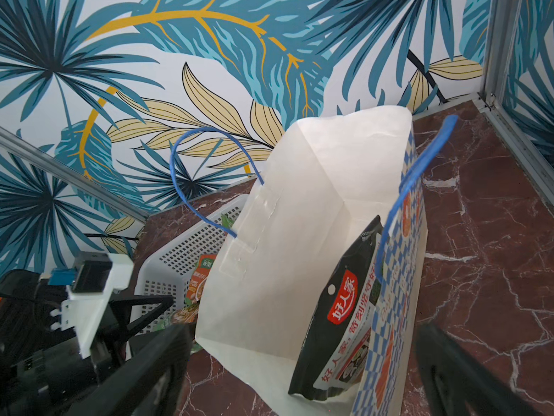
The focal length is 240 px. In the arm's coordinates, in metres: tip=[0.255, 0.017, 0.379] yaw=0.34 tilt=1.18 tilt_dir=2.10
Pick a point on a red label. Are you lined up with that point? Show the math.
Red label: pixel (345, 302)
Where the gripper would land if it went straight down: (372, 370)
Offset right in the image ≈ -0.018 m
Offset up in the image ≈ 0.052 m
Image right, in the arm's axes = (cos(yaw), sin(yaw)) = (cos(0.34), sin(0.34)) = (0.943, 0.333)
Image up, in the arm's axes = (-sin(yaw), cos(yaw)) = (-0.333, 0.943)
Move = offset right × image right + offset up × image up = -0.018 × (0.943, 0.333) + 0.052 × (-0.333, 0.943) = (-0.034, 0.043) m
Target = tip + move = (0.255, 0.017) + (-0.034, 0.043) = (0.221, 0.060) m
Length of the move = √((-0.034)² + 0.043²) = 0.055 m
Lined up (within 0.02 m)? 0.055 ≥ 0.02, so no
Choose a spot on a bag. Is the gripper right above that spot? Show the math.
Bag: pixel (338, 163)
Where the gripper would land if it went straight down: (372, 370)
Offset right in the image ≈ -0.014 m
Offset up in the image ≈ 0.263 m
Image right, in the arm's axes = (cos(yaw), sin(yaw)) = (cos(0.34), sin(0.34)) = (0.943, 0.333)
Image up, in the arm's axes = (-sin(yaw), cos(yaw)) = (-0.333, 0.943)
Move = offset right × image right + offset up × image up = -0.014 × (0.943, 0.333) + 0.263 × (-0.333, 0.943) = (-0.101, 0.243) m
Target = tip + move = (0.255, 0.017) + (-0.101, 0.243) = (0.154, 0.260) m
Length of the move = √((-0.101)² + 0.243²) = 0.263 m
Lined up (within 0.02 m)? 0.263 ≥ 0.02, so no
